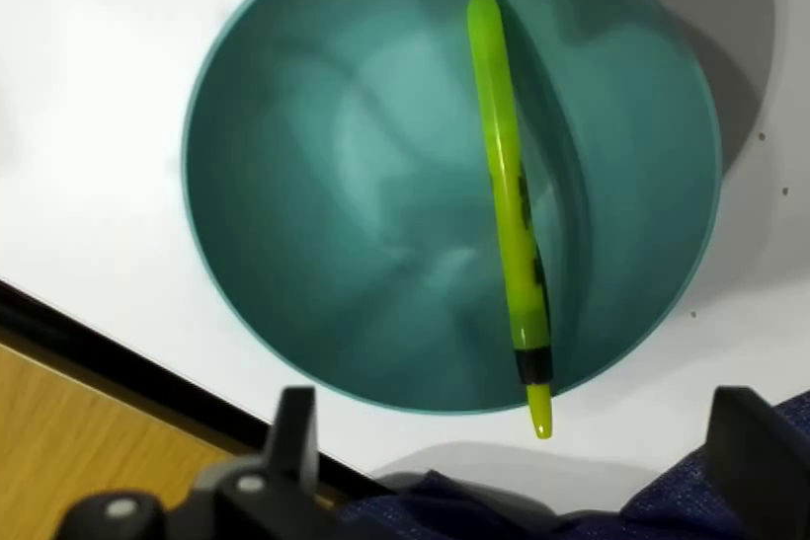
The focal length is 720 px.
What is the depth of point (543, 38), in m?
0.253
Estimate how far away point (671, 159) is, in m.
0.243
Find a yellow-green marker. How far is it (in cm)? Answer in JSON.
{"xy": [507, 170], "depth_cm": 24.7}
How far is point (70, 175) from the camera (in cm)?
30.8
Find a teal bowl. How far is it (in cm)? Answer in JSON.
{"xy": [348, 270], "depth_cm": 30.2}
